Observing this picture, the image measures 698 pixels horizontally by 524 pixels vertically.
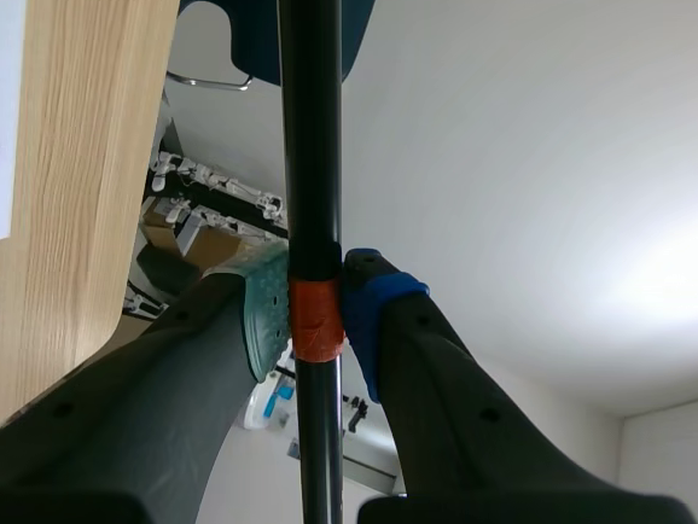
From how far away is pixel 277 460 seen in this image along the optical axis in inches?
95.31

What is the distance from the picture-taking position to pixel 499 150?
1342mm

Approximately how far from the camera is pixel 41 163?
0.36 metres

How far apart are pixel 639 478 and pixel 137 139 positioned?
2.62 metres

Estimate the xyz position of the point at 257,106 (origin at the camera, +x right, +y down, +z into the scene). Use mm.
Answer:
(-302, -514, 1556)

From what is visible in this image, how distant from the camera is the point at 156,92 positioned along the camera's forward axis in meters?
0.47

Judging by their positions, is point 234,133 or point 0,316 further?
point 234,133

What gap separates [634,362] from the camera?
1983 millimetres

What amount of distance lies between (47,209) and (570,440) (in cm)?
265.2

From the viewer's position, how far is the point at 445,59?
117.8 centimetres

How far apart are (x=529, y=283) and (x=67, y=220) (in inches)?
65.83

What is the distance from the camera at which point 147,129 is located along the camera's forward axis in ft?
1.57

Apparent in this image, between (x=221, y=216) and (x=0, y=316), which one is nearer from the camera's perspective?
(x=0, y=316)

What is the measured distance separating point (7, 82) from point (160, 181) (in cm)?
166.9

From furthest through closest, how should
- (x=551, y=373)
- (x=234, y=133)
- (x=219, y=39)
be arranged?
(x=551, y=373)
(x=234, y=133)
(x=219, y=39)

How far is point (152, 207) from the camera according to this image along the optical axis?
6.682ft

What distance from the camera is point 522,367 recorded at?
2.38m

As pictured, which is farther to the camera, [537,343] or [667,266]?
[537,343]

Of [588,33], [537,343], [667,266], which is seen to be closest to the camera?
[588,33]

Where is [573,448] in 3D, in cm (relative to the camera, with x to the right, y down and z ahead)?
(115.6, 96.4, 241.3)

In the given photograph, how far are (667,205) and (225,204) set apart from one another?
4.865 ft

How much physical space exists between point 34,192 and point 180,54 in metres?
1.27

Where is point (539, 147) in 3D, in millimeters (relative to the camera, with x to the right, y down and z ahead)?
(527, -317, 1284)
